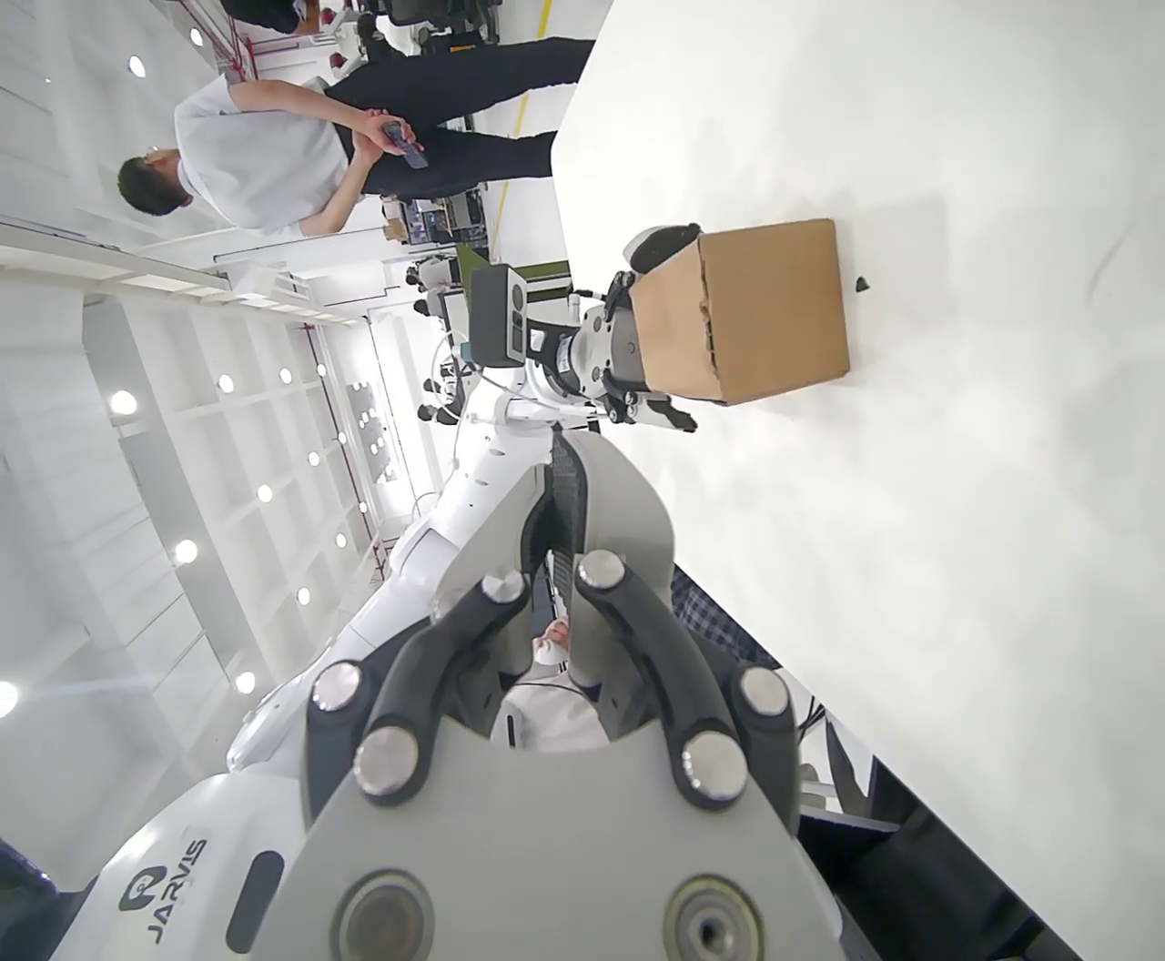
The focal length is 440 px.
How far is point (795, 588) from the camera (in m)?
0.337
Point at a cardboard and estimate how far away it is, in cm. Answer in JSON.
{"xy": [742, 318], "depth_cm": 21.8}
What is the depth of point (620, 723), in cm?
8.4
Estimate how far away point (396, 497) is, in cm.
672.6
